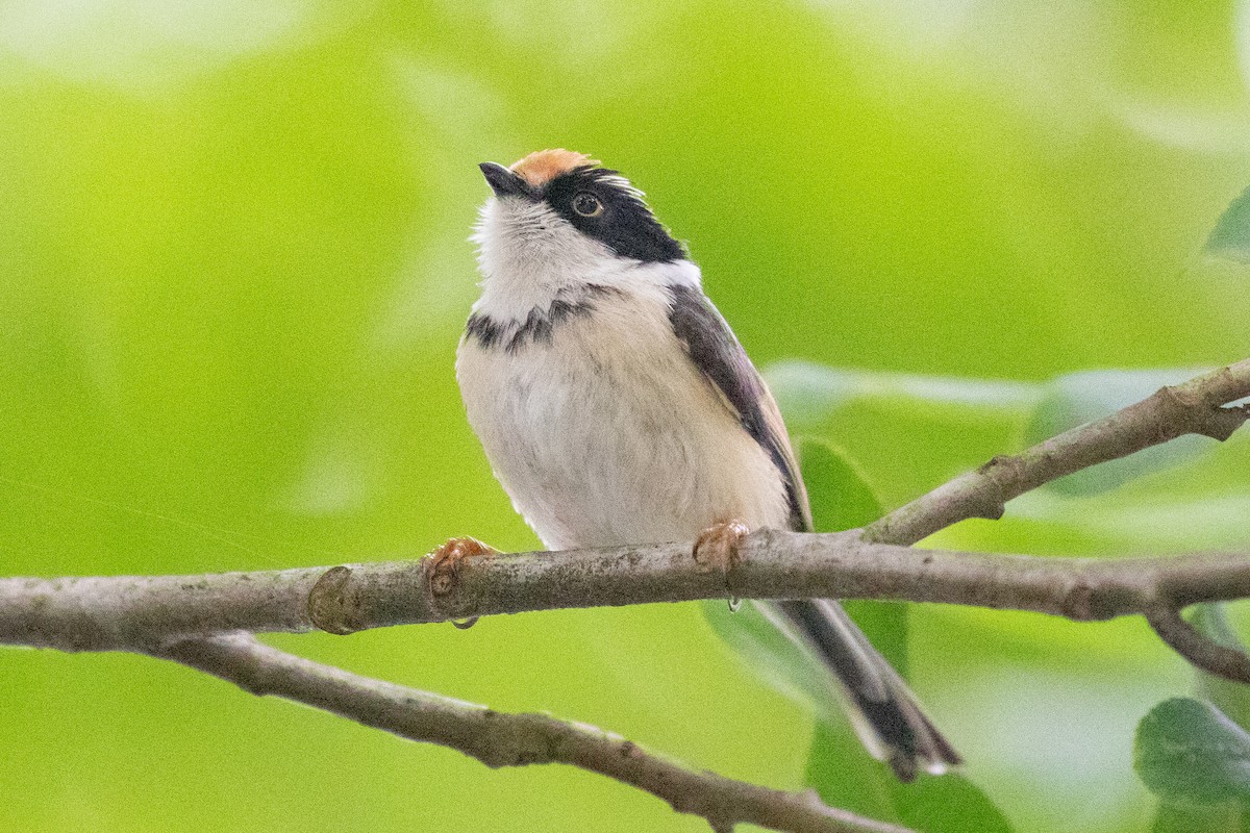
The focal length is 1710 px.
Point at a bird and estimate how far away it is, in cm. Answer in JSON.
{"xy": [644, 408], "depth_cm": 20.9}
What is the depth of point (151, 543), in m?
0.224
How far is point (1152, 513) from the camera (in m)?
0.205
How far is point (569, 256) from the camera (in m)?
0.224
